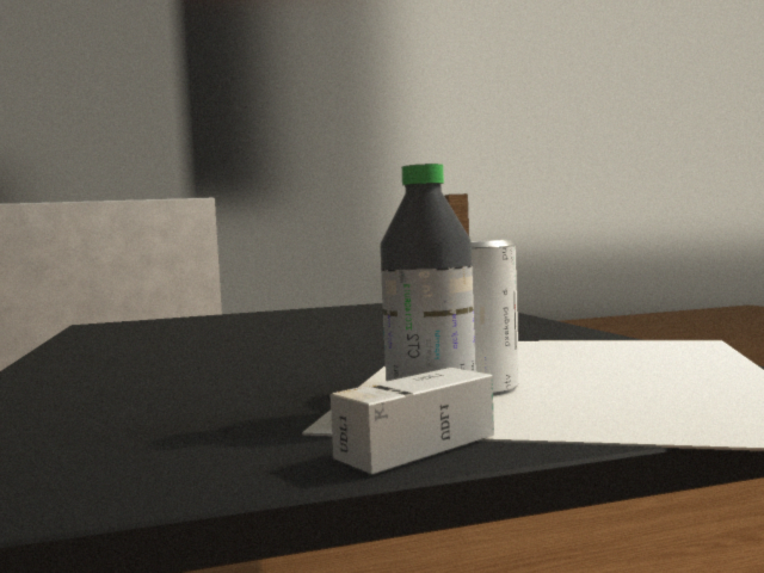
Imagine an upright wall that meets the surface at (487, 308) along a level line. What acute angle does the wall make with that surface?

Approximately 0°.

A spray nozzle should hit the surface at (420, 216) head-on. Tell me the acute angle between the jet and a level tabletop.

Approximately 29°.

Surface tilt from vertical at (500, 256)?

Approximately 0°.

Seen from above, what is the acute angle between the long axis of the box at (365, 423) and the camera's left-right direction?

Approximately 39°.

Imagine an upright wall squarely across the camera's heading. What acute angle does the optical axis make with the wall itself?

Approximately 86°.

